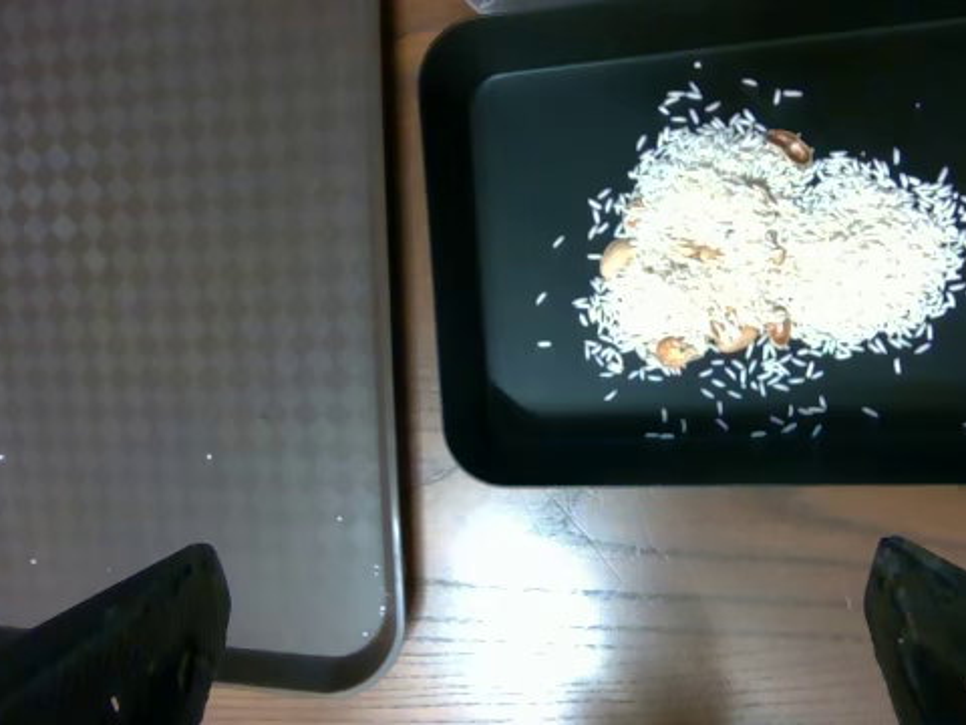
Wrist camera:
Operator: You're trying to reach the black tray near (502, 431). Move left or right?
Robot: The black tray near (502, 431) lies to the gripper's left.
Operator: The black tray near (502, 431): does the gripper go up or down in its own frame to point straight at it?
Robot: In the gripper frame, pointing straight at the black tray near (502, 431) requires the gripper to move down.
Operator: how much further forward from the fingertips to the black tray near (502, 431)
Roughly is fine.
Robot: For the fingertips to be even with the black tray near (502, 431), the arm must advance 0.19 m.
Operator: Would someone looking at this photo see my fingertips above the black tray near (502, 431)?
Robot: No.
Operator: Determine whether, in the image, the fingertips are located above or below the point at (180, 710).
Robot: In the image, the fingertips are above the point at (180, 710).
